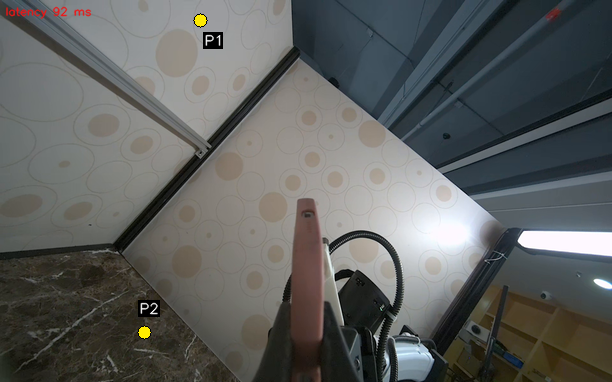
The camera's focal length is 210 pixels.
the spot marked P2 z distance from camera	0.539 m.
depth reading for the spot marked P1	0.498 m.
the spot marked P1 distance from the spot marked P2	0.727 m.
